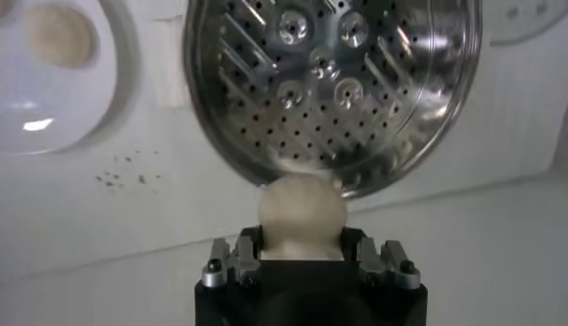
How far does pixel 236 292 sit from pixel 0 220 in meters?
0.59

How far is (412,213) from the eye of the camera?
604 millimetres

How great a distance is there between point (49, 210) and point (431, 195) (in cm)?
72.6

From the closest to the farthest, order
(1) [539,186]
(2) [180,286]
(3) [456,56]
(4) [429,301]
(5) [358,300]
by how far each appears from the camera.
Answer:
(5) [358,300], (3) [456,56], (4) [429,301], (2) [180,286], (1) [539,186]

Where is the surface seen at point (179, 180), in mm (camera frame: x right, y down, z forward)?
(-190, 28, 513)

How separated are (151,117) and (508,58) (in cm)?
62.3

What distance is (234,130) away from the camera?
0.34 meters

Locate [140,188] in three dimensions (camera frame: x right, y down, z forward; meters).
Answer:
(-0.258, 0.042, 0.509)

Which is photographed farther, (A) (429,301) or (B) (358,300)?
(A) (429,301)

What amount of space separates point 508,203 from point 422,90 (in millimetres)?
443

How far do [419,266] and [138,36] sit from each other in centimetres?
56.3

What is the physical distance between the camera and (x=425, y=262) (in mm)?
479

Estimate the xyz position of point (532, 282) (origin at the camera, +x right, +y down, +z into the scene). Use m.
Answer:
(0.365, 0.176, 0.430)

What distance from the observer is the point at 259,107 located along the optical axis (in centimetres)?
34.1

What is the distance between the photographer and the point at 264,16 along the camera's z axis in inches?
12.18

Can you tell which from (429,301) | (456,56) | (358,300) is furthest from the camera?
(429,301)

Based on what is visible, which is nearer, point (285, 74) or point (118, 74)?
point (285, 74)

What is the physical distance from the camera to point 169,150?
491 mm

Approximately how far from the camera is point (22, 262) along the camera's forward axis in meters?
0.53

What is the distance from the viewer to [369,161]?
0.37m

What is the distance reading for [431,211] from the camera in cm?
60.9

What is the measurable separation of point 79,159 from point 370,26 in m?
0.49
